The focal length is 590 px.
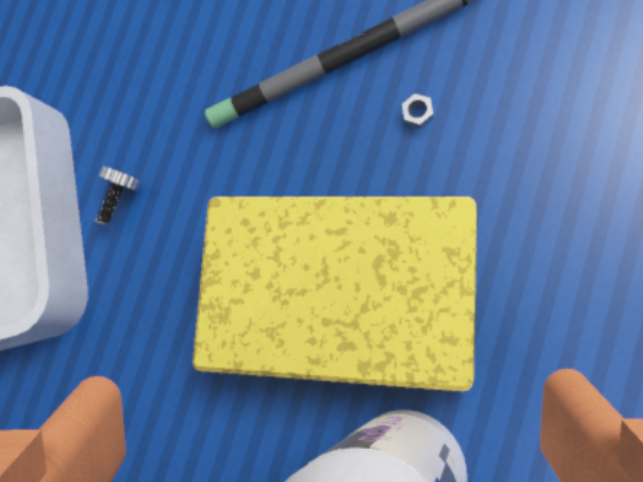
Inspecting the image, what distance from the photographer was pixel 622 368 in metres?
0.23

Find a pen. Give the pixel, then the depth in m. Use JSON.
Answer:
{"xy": [345, 52], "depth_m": 0.275}

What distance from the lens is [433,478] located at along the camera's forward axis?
166 mm

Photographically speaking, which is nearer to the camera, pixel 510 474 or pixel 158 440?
pixel 510 474

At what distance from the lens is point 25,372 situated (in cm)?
30.4

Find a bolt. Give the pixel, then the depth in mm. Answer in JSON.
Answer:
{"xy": [115, 191], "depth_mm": 293}

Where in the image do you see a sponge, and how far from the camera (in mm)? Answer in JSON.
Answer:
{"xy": [341, 290], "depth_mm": 235}

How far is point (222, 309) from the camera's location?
247 millimetres

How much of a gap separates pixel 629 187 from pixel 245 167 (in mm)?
172

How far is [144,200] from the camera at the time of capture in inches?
11.88

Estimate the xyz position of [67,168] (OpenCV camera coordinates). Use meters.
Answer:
(-0.131, -0.038, 0.311)

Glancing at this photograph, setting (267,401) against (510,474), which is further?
(267,401)

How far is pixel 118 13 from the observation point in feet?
1.07

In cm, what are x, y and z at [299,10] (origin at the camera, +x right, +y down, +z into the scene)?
(-1.1, -11.5, 29.6)

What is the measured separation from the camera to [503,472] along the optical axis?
0.779 feet

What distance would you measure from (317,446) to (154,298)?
105 mm

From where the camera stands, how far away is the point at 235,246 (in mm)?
250

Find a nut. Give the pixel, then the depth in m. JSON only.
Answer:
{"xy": [413, 103], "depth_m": 0.268}

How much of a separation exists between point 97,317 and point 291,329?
116 millimetres

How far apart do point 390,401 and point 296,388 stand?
4.2 cm
